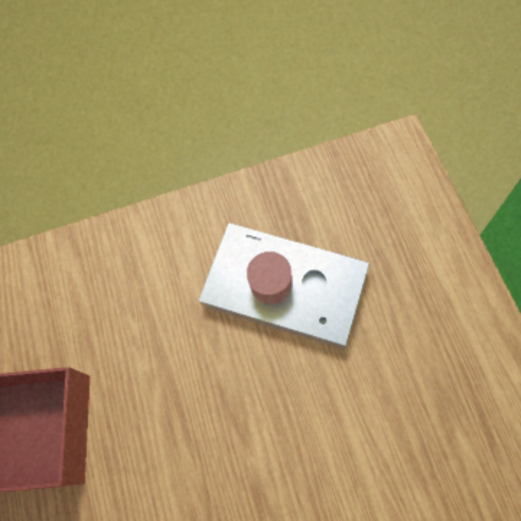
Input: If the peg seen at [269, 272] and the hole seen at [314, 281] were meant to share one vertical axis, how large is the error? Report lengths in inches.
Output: ~1.8 inches.
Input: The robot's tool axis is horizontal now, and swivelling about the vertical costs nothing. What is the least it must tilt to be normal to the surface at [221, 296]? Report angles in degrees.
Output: ~90 degrees.
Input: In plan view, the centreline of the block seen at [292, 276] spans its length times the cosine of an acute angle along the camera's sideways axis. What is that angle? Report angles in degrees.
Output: ~19 degrees.
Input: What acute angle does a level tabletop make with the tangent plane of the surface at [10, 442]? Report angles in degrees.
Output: ~0 degrees.
